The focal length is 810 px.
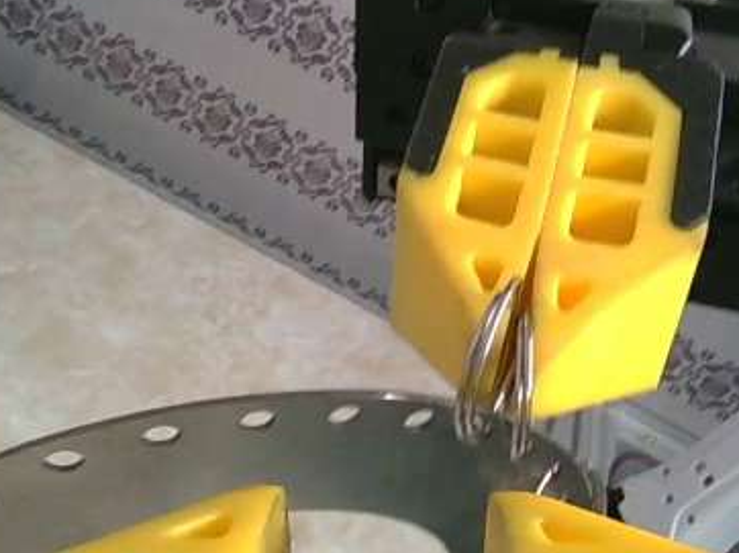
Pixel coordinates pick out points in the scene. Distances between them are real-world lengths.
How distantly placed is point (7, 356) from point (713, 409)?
0.696m

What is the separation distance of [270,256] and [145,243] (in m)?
0.133

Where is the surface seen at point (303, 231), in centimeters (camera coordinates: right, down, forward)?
(-7.3, -5.0, 89.1)

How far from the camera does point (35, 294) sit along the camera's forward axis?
677 millimetres

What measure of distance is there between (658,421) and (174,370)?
0.527 meters

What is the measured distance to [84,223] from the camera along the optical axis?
760mm

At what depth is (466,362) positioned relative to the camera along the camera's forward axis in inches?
4.75

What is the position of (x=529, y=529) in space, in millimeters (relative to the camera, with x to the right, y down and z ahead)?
(16, 25, 81)

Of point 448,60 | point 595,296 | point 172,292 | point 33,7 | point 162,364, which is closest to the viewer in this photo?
point 595,296

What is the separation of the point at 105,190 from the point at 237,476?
733 mm

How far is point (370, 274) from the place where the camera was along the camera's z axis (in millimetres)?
897

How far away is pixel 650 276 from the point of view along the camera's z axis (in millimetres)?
123

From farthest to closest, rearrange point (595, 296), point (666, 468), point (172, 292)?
point (172, 292) > point (666, 468) > point (595, 296)

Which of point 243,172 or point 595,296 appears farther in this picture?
point 243,172

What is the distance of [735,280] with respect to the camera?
0.608ft

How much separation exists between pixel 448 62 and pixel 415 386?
645 mm

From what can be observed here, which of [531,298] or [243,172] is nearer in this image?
[531,298]

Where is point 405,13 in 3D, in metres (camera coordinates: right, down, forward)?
(0.008, -0.057, 0.172)

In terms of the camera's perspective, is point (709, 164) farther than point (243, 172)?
No

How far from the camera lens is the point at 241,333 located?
73.9 cm

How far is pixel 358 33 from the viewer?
179mm

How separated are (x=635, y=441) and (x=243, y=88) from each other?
549 mm

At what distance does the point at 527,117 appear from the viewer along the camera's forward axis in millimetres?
149
